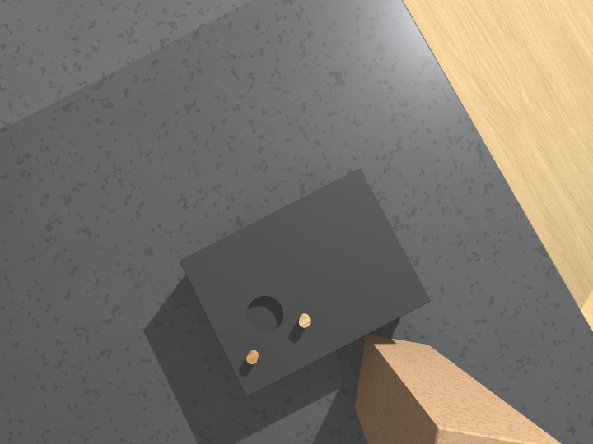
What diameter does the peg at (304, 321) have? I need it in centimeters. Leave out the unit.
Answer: 0.8
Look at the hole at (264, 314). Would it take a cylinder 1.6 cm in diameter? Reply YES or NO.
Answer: YES
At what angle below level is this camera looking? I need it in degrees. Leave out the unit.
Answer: 86
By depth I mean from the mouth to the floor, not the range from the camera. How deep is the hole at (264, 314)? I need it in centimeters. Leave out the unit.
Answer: 0.7
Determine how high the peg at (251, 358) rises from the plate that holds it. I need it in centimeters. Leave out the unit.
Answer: 0.9
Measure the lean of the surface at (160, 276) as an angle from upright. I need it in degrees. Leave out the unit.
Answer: 90
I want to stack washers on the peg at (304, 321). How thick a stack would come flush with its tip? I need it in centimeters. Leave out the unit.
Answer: 1.0
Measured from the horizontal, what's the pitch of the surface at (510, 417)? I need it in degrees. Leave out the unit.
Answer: 90
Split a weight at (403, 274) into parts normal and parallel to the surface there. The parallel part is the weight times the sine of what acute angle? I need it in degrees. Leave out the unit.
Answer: 0
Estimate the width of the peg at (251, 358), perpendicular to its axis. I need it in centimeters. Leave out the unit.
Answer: 0.8
